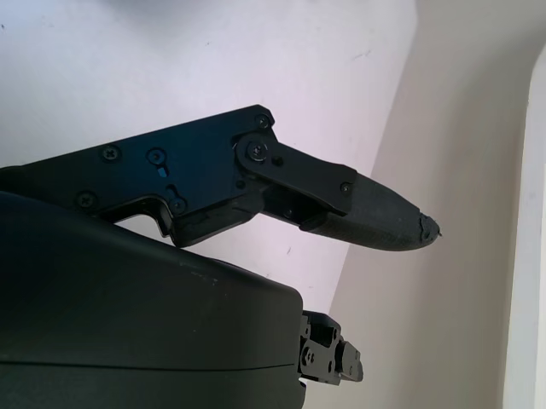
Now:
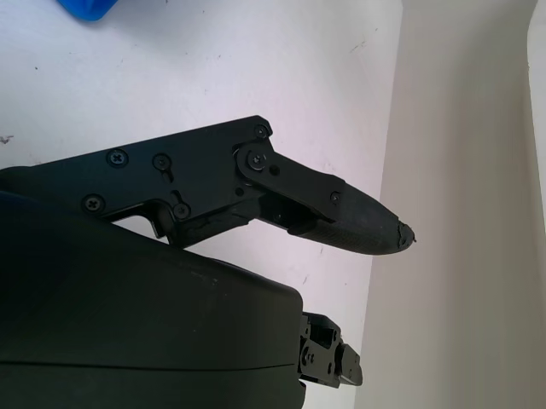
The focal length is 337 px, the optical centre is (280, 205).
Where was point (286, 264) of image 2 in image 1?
[250, 259]
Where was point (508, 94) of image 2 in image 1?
[503, 125]
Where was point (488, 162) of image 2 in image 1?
[471, 189]
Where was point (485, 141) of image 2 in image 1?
[472, 168]
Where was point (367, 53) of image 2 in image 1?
[371, 62]
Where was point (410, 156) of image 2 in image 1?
[398, 171]
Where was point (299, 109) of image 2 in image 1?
[287, 109]
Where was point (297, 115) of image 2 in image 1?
[284, 115]
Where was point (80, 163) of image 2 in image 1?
on the gripper
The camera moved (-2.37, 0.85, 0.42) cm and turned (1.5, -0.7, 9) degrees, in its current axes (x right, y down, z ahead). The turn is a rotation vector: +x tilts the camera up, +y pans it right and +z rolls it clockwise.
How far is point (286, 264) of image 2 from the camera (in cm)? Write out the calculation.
In image 1: (250, 259)
Lens distortion: small
With the camera's turn undone = (250, 259) rotated by (-1.5, 0.7, -9) degrees = (264, 272)
Parallax in x = 264 − 286 = -22 px
Pixels from centre = 264 − 280 = -16 px
Depth = (focal length × move right − pixels from centre × move ahead) / parallax = (337 × (-2.37) − (-16) × 0.42) / (-22) = (-798.69 − (-6.72)) / (-22) = -791.97 / (-22) = 36.0 cm
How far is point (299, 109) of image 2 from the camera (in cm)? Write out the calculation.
In image 1: (287, 109)
Lens distortion: small
With the camera's turn undone = (287, 109) rotated by (-1.5, 0.7, -9) degrees = (277, 118)
Parallax in x = 277 − 299 = -22 px
Pixels from centre = 277 − 280 = -3 px
Depth = (focal length × move right − pixels from centre × move ahead) / parallax = (337 × (-2.37) − (-3) × 0.42) / (-22) = (-798.69 − (-1.26)) / (-22) = -797.43 / (-22) = 36.2 cm
